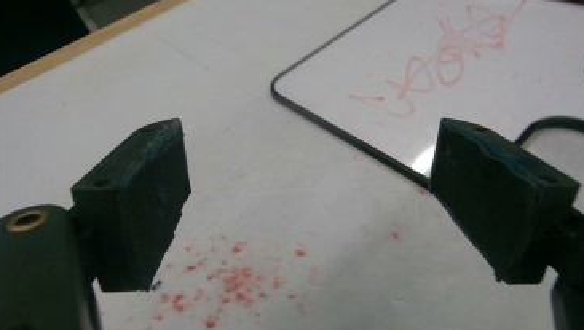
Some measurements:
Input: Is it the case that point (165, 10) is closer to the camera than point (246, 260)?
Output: No
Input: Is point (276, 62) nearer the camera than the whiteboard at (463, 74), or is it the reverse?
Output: The whiteboard at (463, 74) is closer.
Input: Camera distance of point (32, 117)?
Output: Depth: 11.9 inches.
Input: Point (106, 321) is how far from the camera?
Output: 6.5 inches, roughly.
